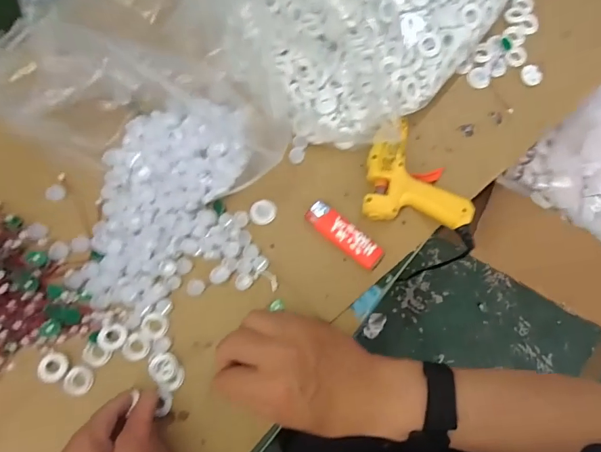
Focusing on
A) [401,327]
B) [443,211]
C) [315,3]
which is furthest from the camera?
[401,327]

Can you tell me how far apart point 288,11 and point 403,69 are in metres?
0.135

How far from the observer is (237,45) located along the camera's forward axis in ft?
1.414

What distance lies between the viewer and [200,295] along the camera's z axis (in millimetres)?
394

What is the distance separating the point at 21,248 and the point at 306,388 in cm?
28.8

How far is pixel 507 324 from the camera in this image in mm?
1061

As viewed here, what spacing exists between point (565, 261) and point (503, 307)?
47.7 centimetres

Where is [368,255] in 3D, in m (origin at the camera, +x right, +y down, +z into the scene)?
(0.066, 0.029, 0.389)

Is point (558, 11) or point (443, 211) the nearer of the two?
point (443, 211)

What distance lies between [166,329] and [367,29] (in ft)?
1.148

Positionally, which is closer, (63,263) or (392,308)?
(63,263)

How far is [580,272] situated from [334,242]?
0.499 meters

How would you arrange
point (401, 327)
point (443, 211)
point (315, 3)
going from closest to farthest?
point (443, 211)
point (315, 3)
point (401, 327)

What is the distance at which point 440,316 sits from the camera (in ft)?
3.542

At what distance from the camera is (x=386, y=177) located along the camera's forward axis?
1.294ft

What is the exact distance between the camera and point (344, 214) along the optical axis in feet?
1.348

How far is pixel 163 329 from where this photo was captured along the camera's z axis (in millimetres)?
393

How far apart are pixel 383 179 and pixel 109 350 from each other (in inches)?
11.51

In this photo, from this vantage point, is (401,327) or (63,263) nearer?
(63,263)

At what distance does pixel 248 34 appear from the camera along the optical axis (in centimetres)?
43.6

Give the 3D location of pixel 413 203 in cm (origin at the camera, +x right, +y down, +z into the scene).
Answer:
(10.9, -2.1, 39.1)

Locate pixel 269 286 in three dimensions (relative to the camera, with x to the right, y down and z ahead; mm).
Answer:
(-27, 58, 395)

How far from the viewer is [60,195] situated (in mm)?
421
